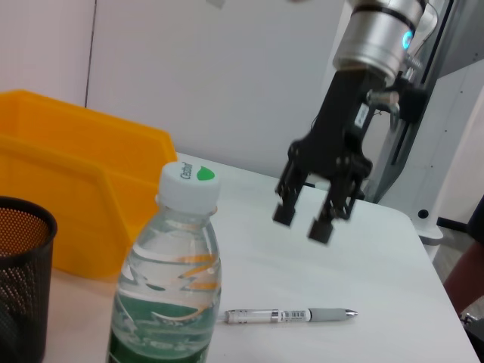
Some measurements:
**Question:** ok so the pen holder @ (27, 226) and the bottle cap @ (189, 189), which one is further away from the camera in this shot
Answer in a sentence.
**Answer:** My answer is the pen holder.

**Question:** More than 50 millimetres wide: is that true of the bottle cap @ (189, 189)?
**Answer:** No

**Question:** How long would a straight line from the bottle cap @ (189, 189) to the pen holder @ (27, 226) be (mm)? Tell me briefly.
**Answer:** Around 166 millimetres.

